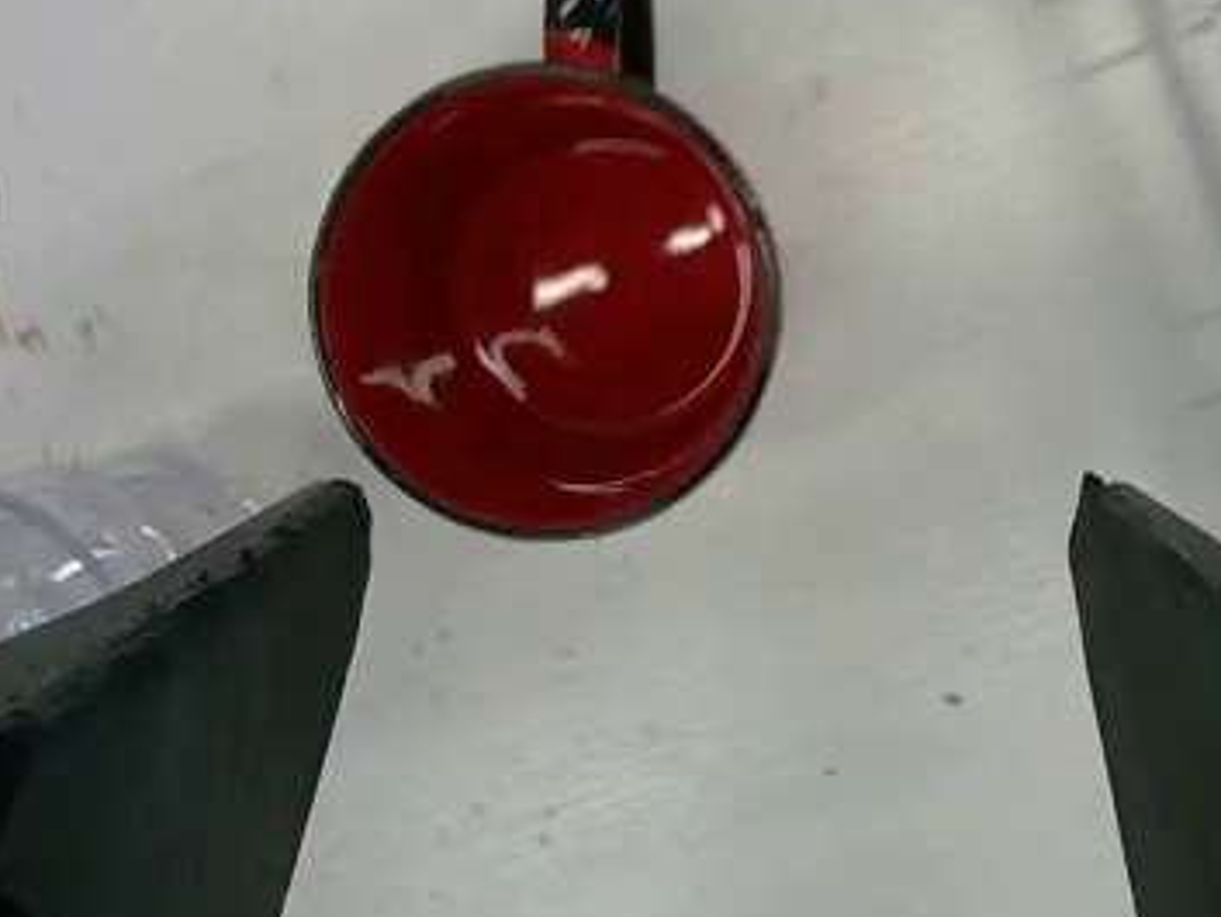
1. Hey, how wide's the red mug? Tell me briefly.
8.4 centimeters
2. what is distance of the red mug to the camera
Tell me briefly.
32.9 centimeters.
